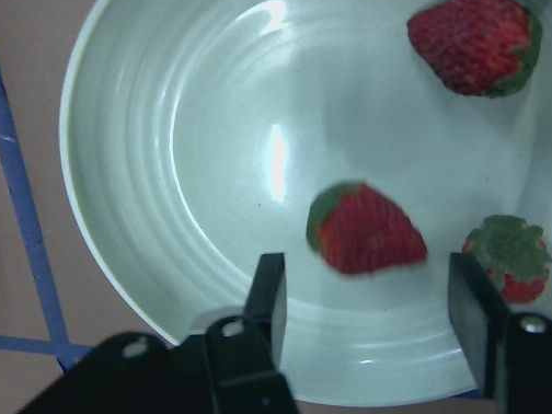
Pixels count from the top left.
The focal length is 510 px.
the plate seen at (246, 75) lateral offset:
4.1cm to the left.
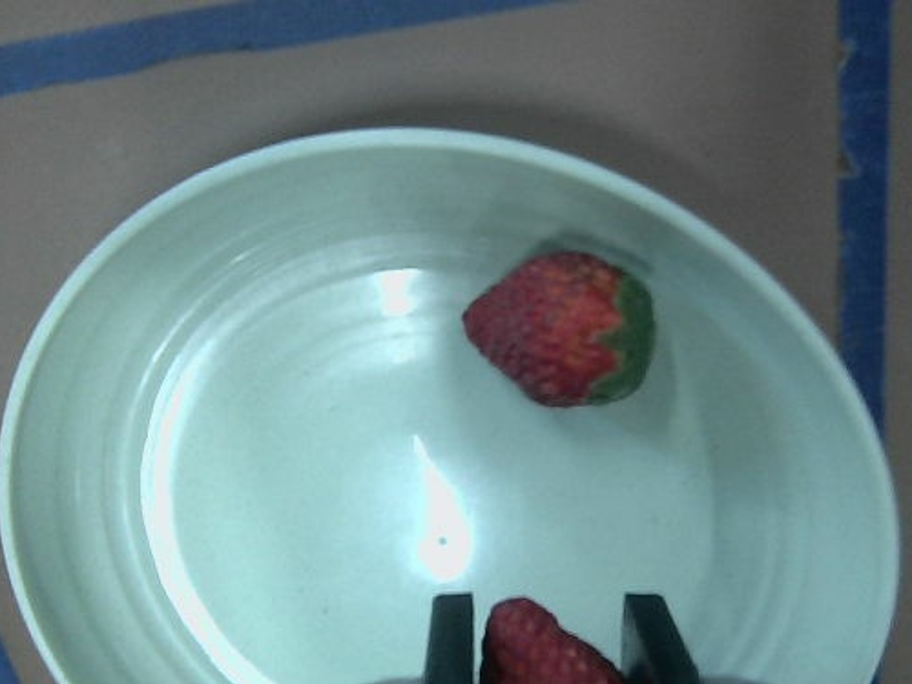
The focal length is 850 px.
the plate seen at (267, 451) lateral offset:
6.6cm to the left.
